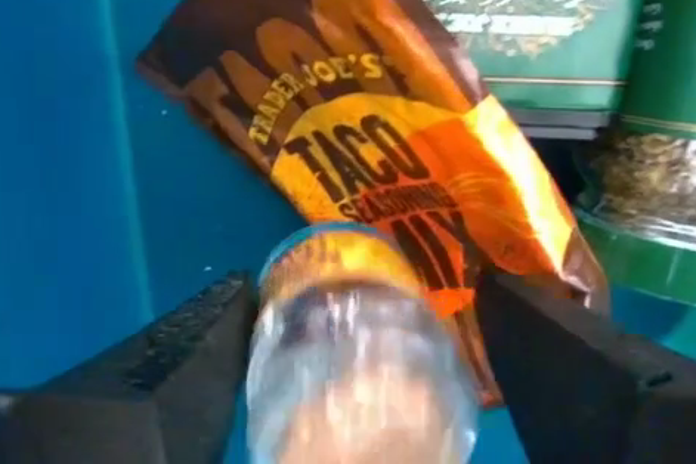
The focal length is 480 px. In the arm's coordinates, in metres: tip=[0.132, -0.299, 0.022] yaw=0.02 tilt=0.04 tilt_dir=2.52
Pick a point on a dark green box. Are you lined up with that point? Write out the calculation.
Dark green box: pixel (510, 6)
Spot straight below the gripper: (366, 286)
Error right in the image ≈ 0.027 m
Error up in the image ≈ 0.059 m
Image right, in the arm's axes = (cos(yaw), sin(yaw)) = (cos(0.02), sin(0.02)) = (1.000, 0.020)
Image up, in the arm's axes = (-sin(yaw), cos(yaw)) = (-0.020, 1.000)
Move = error right × image right + error up × image up = 0.027 × (1.000, 0.020) + 0.059 × (-0.020, 1.000) = (0.026, 0.060) m
New position = tip + move = (0.132, -0.299) + (0.026, 0.060) = (0.158, -0.239) m
Distance to move = √(0.026² + 0.060²) = 0.065 m
Lined up (within 0.02 m)? 0.065 ≥ 0.02, so no
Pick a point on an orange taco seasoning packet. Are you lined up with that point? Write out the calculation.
Orange taco seasoning packet: pixel (348, 154)
Spot straight below the gripper: (366, 286)
Error right in the image ≈ -0.004 m
Error up in the image ≈ 0.029 m
Image right, in the arm's axes = (cos(yaw), sin(yaw)) = (cos(0.02), sin(0.02)) = (1.000, 0.020)
Image up, in the arm's axes = (-sin(yaw), cos(yaw)) = (-0.020, 1.000)
Move = error right × image right + error up × image up = -0.004 × (1.000, 0.020) + 0.029 × (-0.020, 1.000) = (-0.005, 0.029) m
New position = tip + move = (0.132, -0.299) + (-0.005, 0.029) = (0.127, -0.270) m
Distance to move = √((-0.005)² + 0.029²) = 0.029 m
Lined up (within 0.02 m)? 0.029 ≥ 0.02, so no
